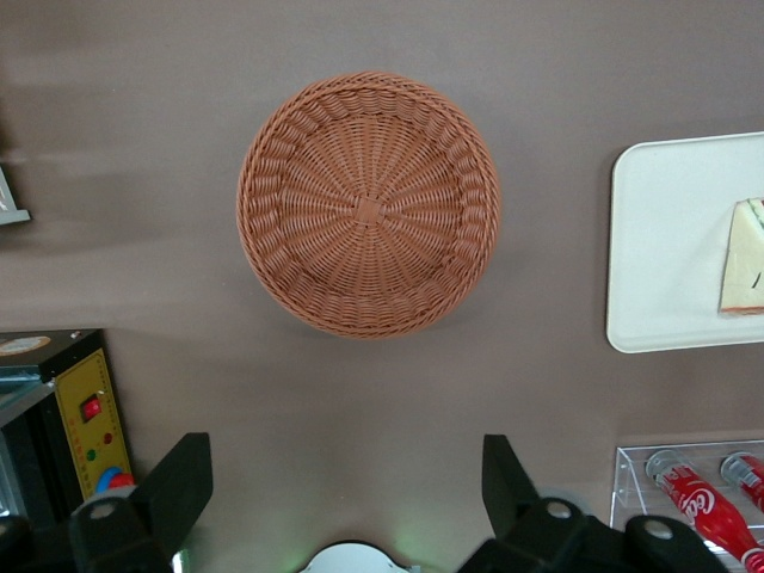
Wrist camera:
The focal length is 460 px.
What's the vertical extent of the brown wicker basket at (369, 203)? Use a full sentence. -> As it sits, the brown wicker basket at (369, 203) is 6.0 centimeters tall.
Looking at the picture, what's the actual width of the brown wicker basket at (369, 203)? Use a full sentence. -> The brown wicker basket at (369, 203) measures 29.2 centimeters across.
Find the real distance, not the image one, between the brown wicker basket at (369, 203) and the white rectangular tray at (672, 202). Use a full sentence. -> Going straight from the brown wicker basket at (369, 203) to the white rectangular tray at (672, 202) covers 37.0 centimeters.
